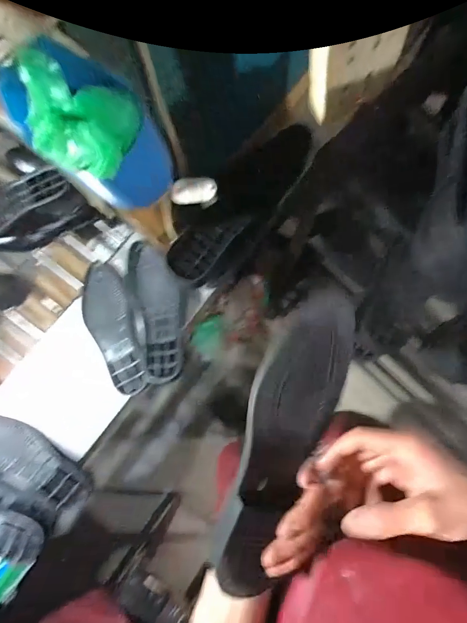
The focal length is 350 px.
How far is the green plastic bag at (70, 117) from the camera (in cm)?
26.1
